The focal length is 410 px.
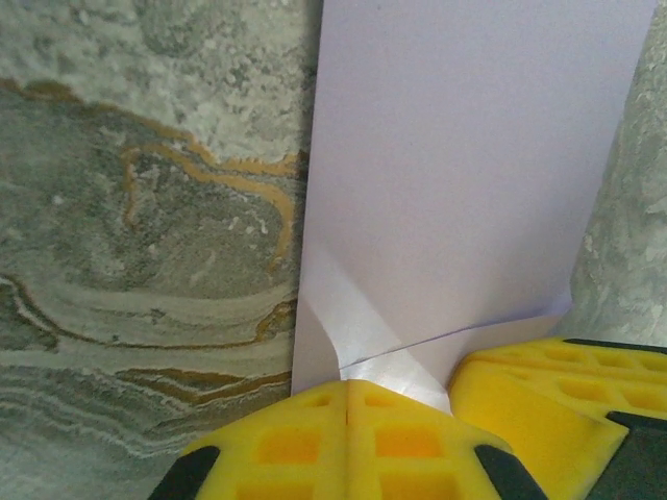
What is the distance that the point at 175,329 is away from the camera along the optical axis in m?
0.067

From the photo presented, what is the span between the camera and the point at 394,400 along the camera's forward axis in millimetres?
79

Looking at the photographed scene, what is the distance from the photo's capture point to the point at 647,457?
78 millimetres

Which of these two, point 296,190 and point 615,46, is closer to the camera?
point 296,190

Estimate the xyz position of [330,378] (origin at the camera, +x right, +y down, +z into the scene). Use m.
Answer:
(-0.002, 0.028, 0.090)

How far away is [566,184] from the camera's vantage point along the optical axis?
111 mm

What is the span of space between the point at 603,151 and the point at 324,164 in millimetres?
91

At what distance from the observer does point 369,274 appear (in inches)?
3.36

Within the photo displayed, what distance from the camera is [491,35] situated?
3.16 inches

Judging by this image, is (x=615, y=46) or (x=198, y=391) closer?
(x=198, y=391)

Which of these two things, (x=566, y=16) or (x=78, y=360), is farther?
(x=566, y=16)

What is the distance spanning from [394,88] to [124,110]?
0.145 ft

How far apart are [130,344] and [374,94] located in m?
0.058

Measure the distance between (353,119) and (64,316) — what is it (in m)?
0.054

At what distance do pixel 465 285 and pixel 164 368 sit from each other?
0.071 m

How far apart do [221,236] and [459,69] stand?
2.17 inches

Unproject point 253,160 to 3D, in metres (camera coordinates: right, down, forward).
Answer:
(-0.013, -0.014, 0.064)

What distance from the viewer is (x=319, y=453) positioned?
61 mm

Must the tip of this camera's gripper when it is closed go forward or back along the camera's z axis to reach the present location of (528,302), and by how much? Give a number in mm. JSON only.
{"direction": "forward", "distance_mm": 29}

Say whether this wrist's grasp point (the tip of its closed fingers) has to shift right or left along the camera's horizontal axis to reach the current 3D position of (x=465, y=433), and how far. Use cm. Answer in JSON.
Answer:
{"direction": "right", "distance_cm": 1.9}

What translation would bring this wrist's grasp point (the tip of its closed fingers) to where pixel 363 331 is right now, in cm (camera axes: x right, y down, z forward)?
(0.4, -1.7, -0.3)

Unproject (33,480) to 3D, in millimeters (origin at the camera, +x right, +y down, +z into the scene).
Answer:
(-48, 36, 64)

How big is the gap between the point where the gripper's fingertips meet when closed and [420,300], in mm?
30

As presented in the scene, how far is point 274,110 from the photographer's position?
63 millimetres

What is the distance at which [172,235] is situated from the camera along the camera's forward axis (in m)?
0.062
